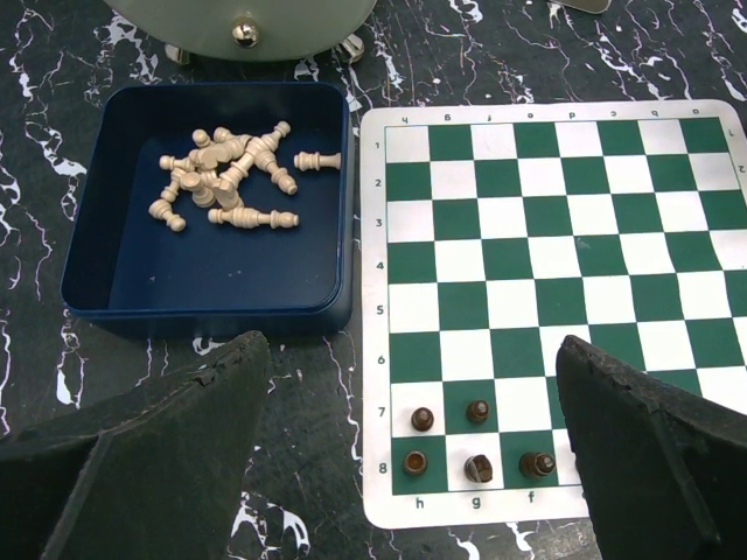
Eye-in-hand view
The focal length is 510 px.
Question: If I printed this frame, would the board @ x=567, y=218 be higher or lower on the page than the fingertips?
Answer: higher

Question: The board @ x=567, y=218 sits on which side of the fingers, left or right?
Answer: right

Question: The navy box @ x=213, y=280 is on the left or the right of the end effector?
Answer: left

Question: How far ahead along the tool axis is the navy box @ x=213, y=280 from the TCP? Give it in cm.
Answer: 16.5 centimeters

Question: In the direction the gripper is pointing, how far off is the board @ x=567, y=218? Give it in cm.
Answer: 21.8 centimeters

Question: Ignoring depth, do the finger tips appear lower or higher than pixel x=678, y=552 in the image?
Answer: higher

